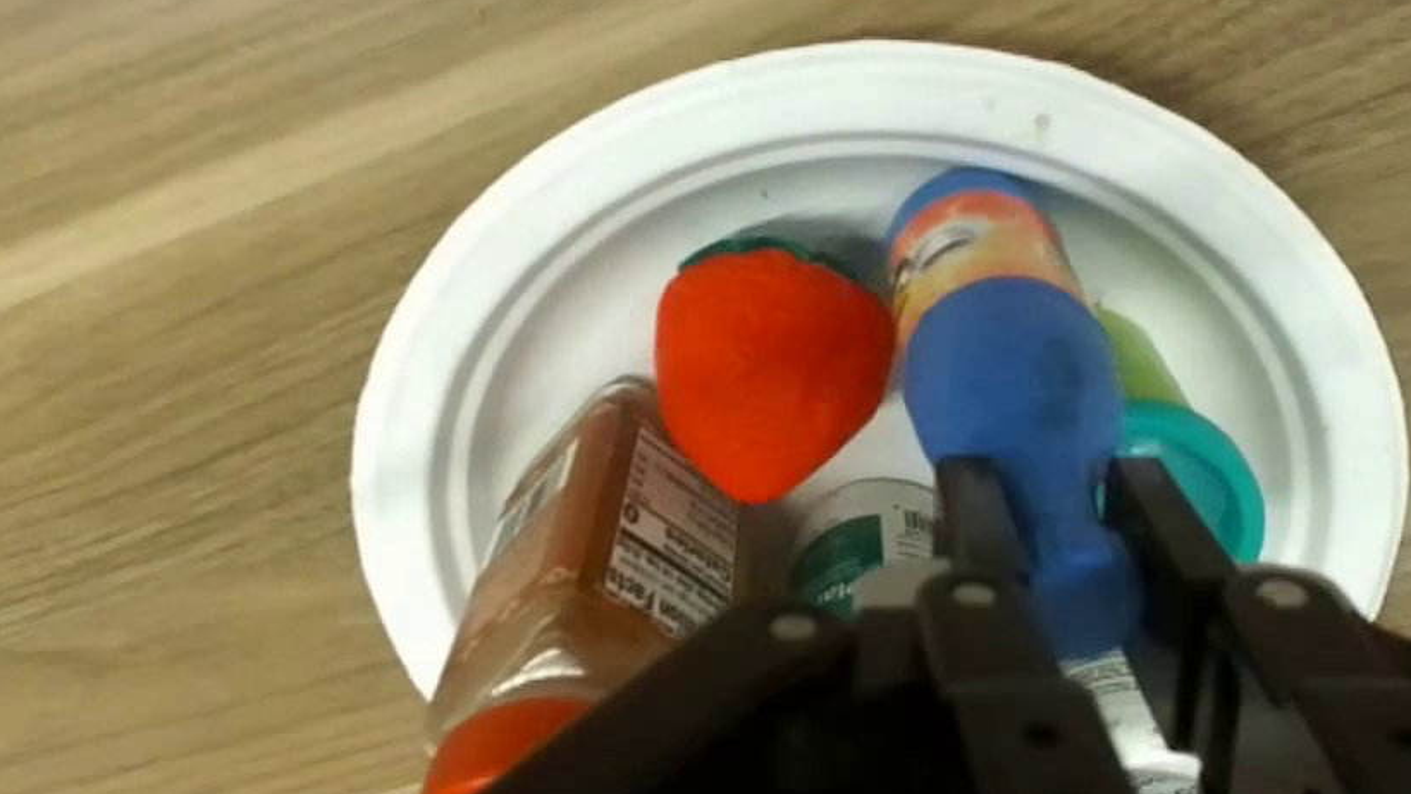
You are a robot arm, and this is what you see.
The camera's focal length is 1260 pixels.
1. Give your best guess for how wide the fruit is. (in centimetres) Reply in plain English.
About 4.3 centimetres, judging by the image.
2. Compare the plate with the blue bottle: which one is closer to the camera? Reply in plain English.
Looks like the blue bottle.
